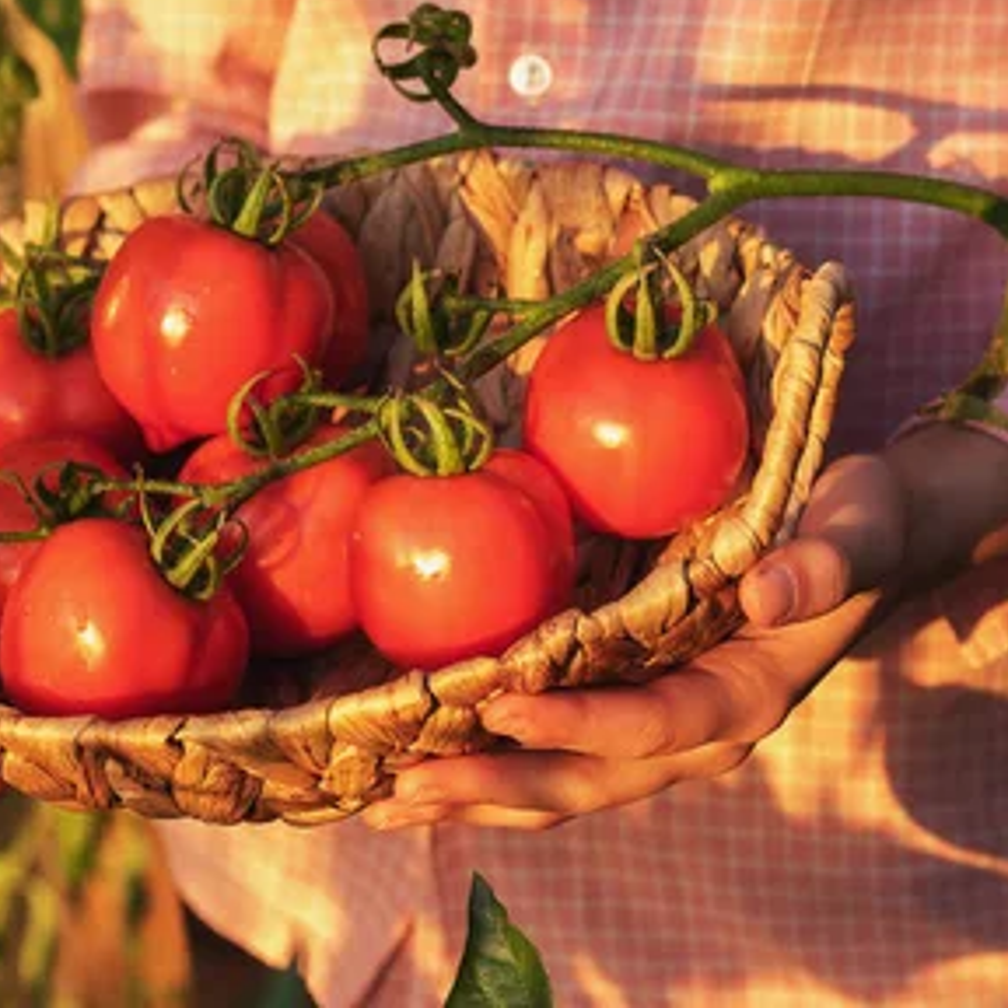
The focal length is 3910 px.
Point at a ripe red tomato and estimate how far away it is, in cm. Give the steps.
Position in the image: (113, 631)
Edge pixels: (5, 607), (243, 666)
Apparent size = √((243 − 5)² + (666 − 607)²) = 245 px
Physical size ≈ 6.6 cm
Distance = focal length × physical size / apparent size = 3910 × 6.6 / 245 = 105.3 cm
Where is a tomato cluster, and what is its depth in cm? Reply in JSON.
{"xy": [313, 519], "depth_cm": 110.1}
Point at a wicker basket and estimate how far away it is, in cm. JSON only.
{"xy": [337, 691], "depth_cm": 111.8}
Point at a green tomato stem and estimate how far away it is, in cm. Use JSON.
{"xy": [726, 204], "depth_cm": 111.4}
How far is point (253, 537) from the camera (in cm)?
110.4
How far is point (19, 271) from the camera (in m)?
1.191
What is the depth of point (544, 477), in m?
1.084
